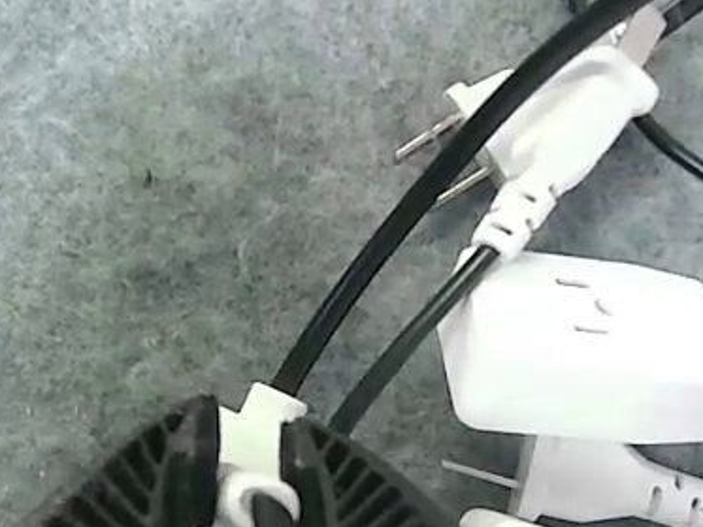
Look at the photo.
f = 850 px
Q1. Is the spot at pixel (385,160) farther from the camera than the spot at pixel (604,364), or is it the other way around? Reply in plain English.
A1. Probably the spot at pixel (385,160).

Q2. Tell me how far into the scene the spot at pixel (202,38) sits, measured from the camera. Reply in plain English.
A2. I'd estimate 197 mm.

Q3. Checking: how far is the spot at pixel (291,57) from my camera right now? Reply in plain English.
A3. 197 mm.

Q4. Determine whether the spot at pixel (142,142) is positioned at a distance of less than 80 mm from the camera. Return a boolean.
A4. false

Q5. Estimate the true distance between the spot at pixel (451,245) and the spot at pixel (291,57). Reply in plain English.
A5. My estimate is 57 mm.

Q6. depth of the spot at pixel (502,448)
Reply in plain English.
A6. Depth: 187 mm.

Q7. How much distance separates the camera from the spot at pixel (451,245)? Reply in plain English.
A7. Looks like 191 mm.

